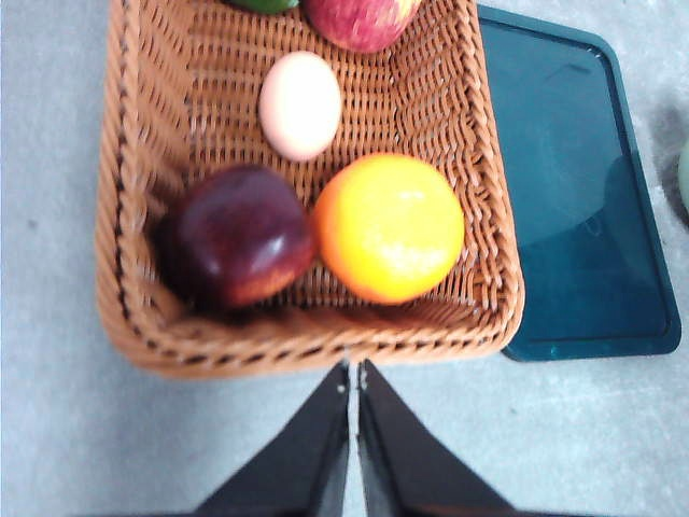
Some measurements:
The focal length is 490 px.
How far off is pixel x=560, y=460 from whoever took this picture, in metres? 0.312 m
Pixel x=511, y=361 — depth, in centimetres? 31.9 cm
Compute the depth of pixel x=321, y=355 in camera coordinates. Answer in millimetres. 206 mm
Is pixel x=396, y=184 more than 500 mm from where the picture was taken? No
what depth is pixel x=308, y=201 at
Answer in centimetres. 28.6 cm
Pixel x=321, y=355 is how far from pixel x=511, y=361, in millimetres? 164 mm
